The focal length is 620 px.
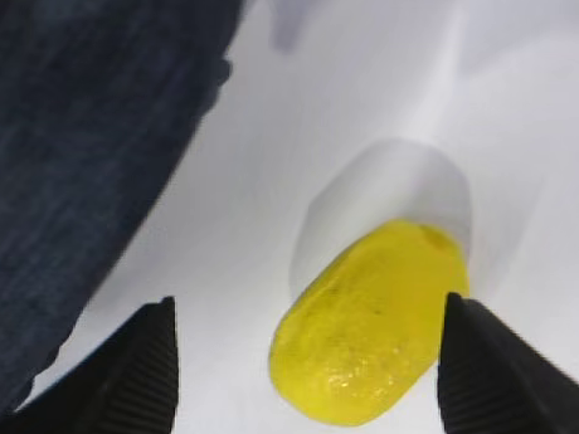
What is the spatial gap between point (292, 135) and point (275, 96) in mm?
16

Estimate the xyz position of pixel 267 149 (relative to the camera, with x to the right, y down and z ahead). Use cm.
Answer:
(-0.8, -2.5, 22.7)

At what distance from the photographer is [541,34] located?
7.80 inches

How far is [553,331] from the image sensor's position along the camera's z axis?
20.7 cm

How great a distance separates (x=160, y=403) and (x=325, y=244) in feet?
0.403

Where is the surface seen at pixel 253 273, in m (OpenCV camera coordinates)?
(-0.014, 0.021, 0.234)

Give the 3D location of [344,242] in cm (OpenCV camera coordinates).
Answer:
(2.0, 0.9, 22.3)

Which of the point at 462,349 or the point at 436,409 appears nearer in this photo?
the point at 462,349

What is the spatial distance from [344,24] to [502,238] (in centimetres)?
9.2

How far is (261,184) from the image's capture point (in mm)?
229

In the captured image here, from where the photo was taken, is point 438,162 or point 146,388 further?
point 438,162

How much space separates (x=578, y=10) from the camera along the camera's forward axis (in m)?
0.195

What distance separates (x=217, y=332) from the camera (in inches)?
9.46

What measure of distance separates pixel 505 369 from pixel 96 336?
0.203m

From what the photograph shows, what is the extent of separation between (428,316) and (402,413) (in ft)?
0.167

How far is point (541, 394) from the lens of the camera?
83 mm

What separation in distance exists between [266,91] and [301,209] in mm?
45

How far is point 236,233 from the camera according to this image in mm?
234

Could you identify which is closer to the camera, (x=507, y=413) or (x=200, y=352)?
(x=507, y=413)

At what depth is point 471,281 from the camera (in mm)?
212

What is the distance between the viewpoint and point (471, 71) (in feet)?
0.674
